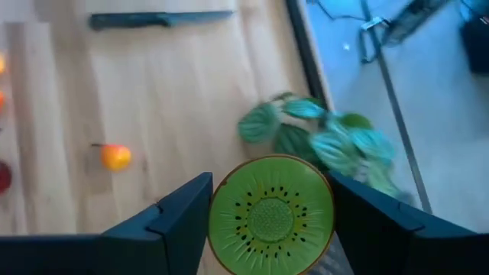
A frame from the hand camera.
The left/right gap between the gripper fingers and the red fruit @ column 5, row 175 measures 26.2 centimetres left.
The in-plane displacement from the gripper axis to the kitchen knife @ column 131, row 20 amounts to 17.4 centimetres left and 8.8 centimetres up.
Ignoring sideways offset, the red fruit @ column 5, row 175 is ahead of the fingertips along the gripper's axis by 12.7 centimetres.
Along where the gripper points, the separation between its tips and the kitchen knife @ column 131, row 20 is 28.0 centimetres.
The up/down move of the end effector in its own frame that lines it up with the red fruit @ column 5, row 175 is 7.0 centimetres down.
